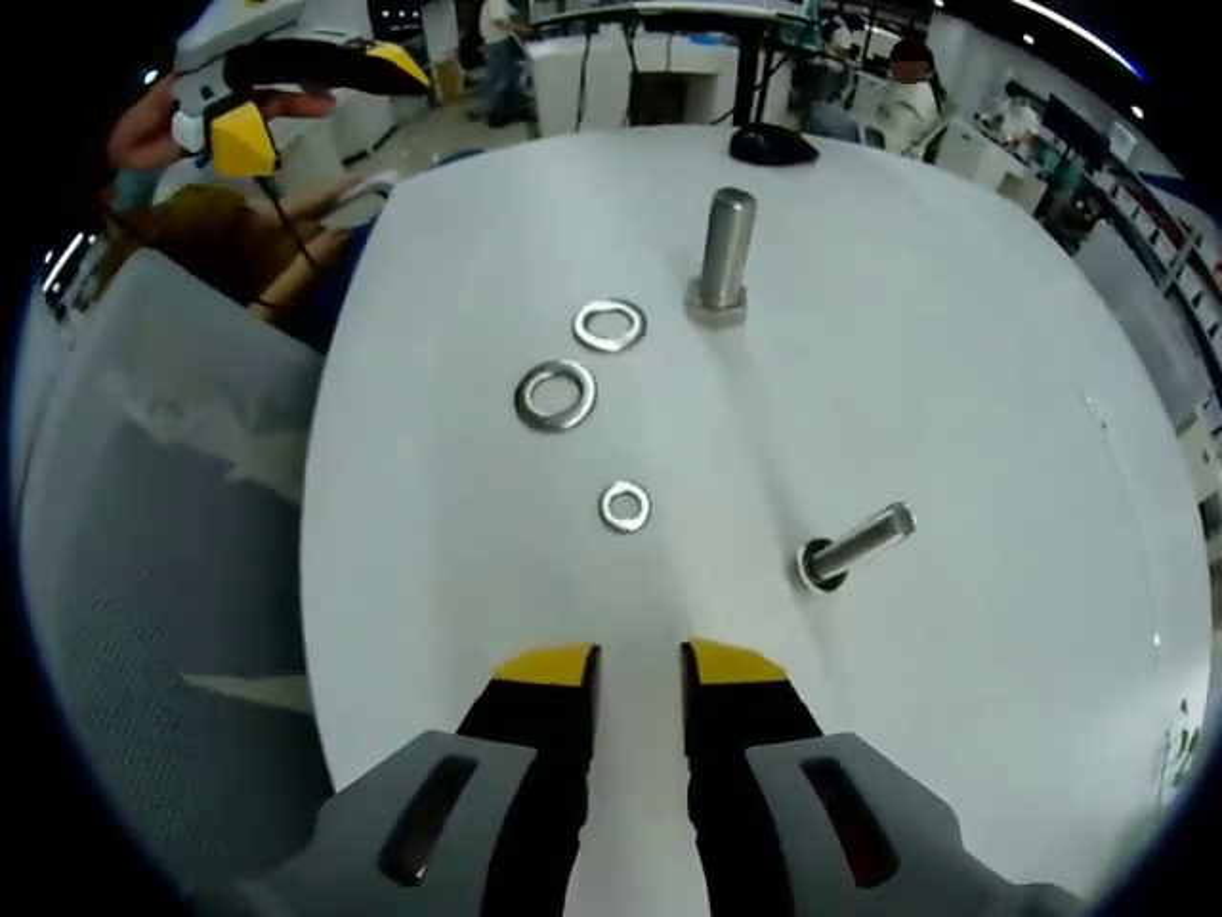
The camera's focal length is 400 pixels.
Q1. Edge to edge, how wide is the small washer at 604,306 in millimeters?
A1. 36 mm.

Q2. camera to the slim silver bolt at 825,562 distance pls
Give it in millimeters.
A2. 119 mm.

